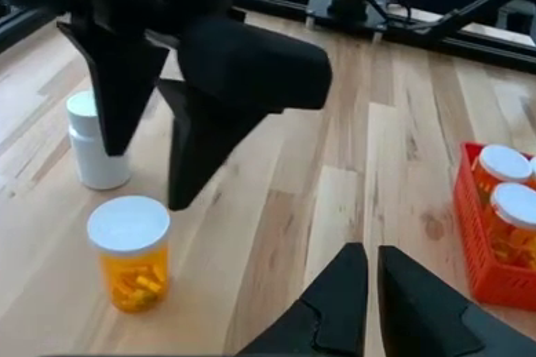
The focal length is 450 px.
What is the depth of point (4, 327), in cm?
26.6
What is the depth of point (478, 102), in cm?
61.1
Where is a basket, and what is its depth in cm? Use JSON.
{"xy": [504, 284], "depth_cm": 32.8}
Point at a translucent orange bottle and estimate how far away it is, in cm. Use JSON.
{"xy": [128, 223], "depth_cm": 25.9}
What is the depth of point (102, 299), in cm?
29.2
